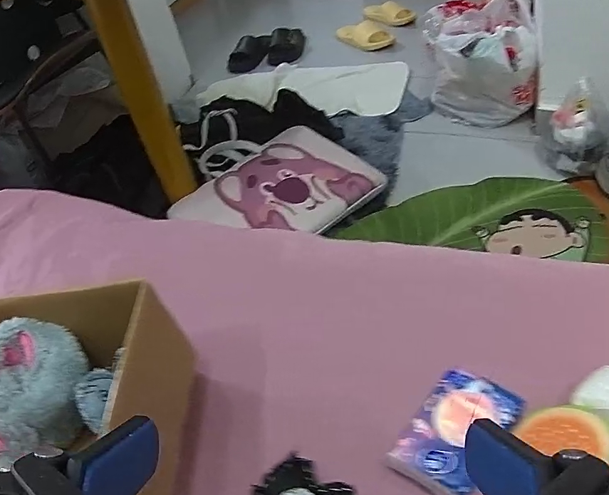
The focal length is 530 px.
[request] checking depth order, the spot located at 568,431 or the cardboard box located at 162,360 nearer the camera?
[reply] the spot located at 568,431
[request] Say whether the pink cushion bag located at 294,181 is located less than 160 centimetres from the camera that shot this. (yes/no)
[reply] yes
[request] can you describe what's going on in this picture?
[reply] a gripper is over a pink surface that has a cardboard box with a fluffy grey toy in it, plus a few small items like a blue and purple packet. beyond it, the floor is cluttered with a bear-face cushion, some cloth, slippers, plastic bags and a green leaf-shaped mat with a cartoon face.
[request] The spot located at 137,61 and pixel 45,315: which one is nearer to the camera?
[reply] pixel 45,315
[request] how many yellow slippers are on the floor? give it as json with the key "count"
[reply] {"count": 2}
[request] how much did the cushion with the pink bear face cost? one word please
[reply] unknown
